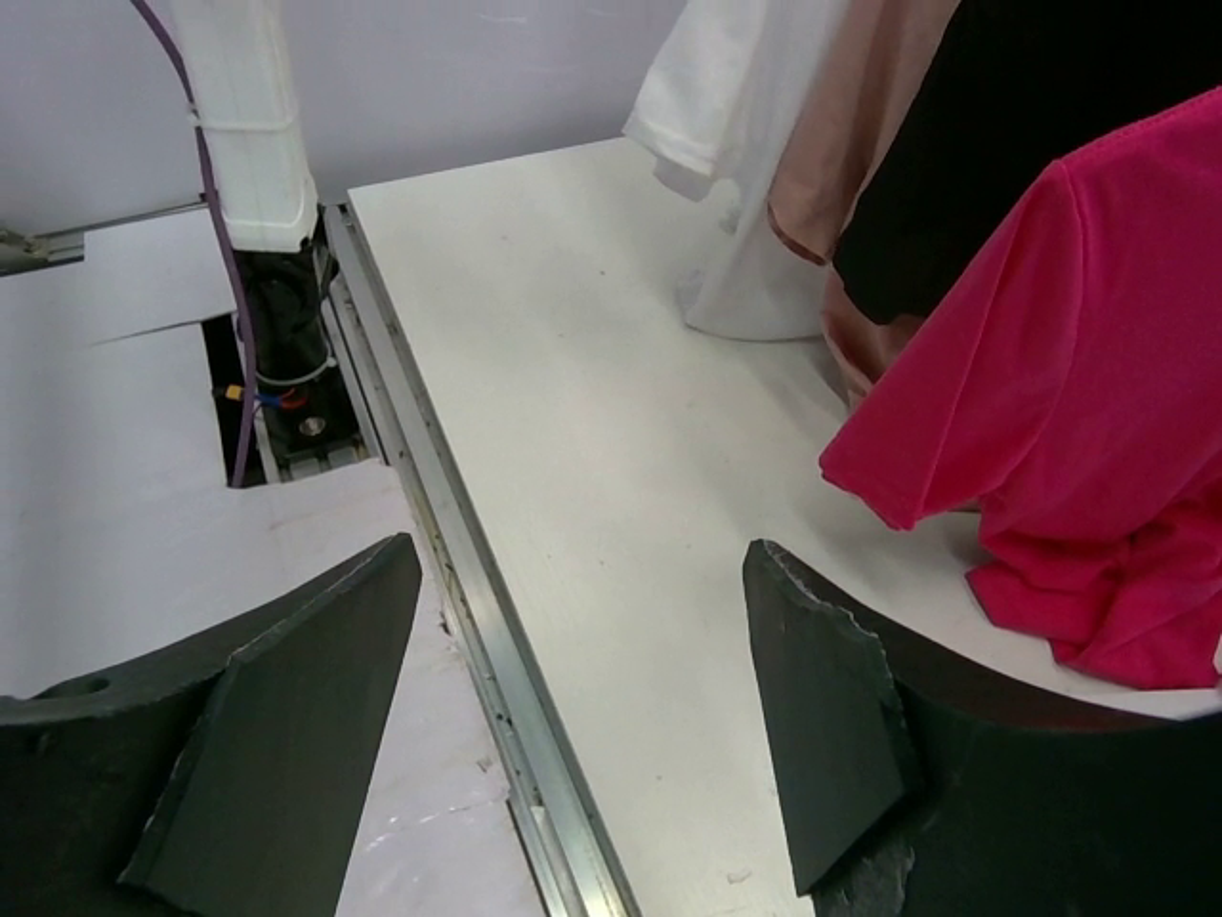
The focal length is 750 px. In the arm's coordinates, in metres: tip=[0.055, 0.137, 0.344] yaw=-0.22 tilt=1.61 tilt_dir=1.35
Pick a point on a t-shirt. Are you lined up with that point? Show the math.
T-shirt: at (1054, 400)
Spot straight below the gripper: (582, 907)
Error right in the picture: about 0.240 m
Error up in the picture: about 0.196 m
Picture right, in the arm's axes = (cos(yaw), sin(yaw)) = (cos(-0.22), sin(-0.22)) = (0.976, -0.218)
Picture up, in the arm's axes = (-sin(yaw), cos(yaw)) = (0.218, 0.976)
Move = error right * picture right + error up * picture up = 0.240 * (0.976, -0.218) + 0.196 * (0.218, 0.976) = (0.277, 0.139) m
New position = tip + move = (0.055, 0.137) + (0.277, 0.139) = (0.332, 0.276) m
Length of the move = sqrt(0.277^2 + 0.139^2) = 0.310 m
Lined up (within 0.02 m)? 0.310 >= 0.02, so no
